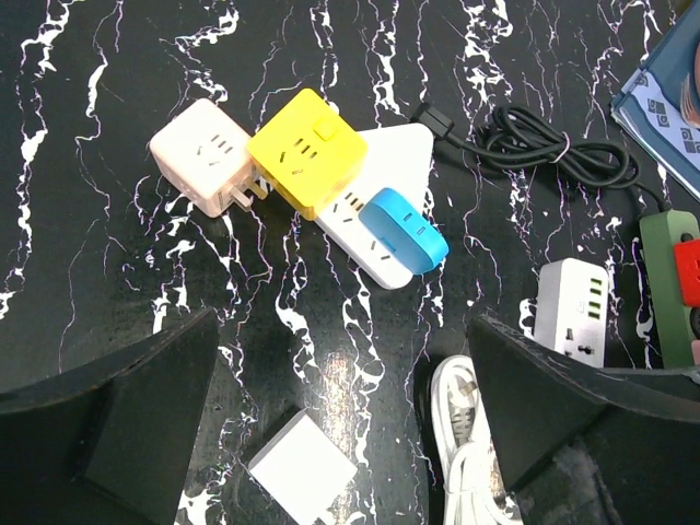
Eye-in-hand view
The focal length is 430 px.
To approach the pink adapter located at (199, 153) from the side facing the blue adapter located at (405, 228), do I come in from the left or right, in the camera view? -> right
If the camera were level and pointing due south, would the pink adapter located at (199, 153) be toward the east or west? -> east
